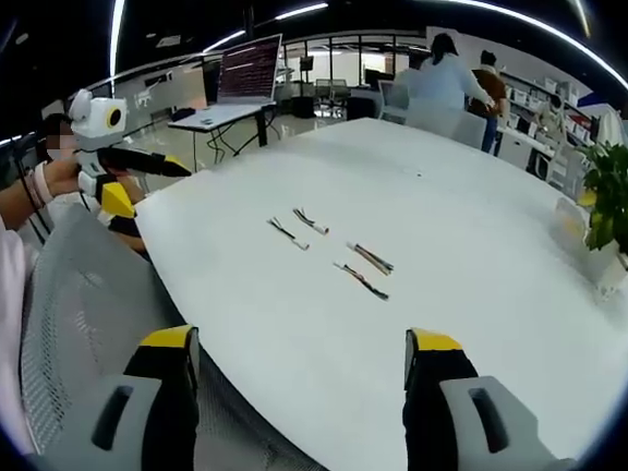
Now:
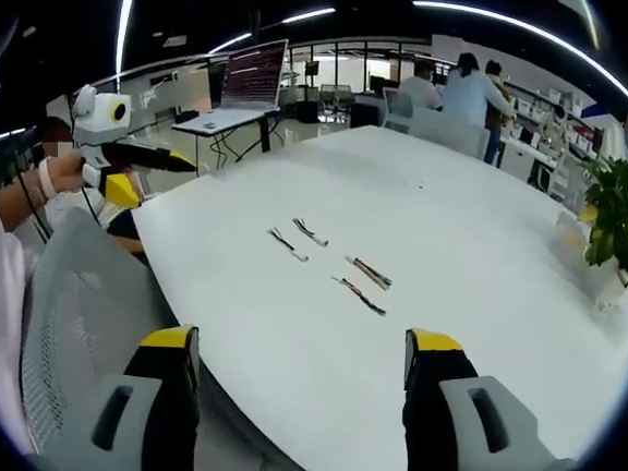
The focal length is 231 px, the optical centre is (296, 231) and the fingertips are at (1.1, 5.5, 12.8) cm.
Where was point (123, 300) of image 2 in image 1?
[124, 295]
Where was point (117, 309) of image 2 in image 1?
[119, 303]
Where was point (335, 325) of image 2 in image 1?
[338, 311]
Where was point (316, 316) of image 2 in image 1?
[319, 303]
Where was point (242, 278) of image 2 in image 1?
[243, 269]
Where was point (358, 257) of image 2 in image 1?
[358, 243]
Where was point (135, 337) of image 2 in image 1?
[138, 331]
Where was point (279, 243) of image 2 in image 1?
[279, 233]
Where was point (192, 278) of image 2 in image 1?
[190, 274]
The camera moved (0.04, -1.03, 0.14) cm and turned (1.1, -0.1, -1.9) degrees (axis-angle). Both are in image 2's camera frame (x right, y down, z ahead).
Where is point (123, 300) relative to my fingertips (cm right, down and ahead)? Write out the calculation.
Match in image 1: (124, 295)
Lens distortion: too large to triangulate
Depth ≈ 21.5 cm
Right of the camera ≈ -21.3 cm
Down from the camera ≈ 8.5 cm
Offset = (right, down, depth) - fingertips = (-21.3, 8.5, 21.5) - (1.1, 5.5, 12.8) = (-22.4, 3.0, 8.7) cm
If I closed now, would that point be between the fingertips? no
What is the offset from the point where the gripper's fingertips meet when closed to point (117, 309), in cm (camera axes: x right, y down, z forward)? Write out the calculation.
Match in image 1: (119, 303)
Lens distortion: too large to triangulate
Depth ≈ 19.3 cm
Right of the camera ≈ -20.5 cm
Down from the camera ≈ 8.9 cm
Offset = (right, down, depth) - fingertips = (-20.5, 8.9, 19.3) - (1.1, 5.5, 12.8) = (-21.6, 3.4, 6.5) cm
If I closed now, would that point be between the fingertips? no
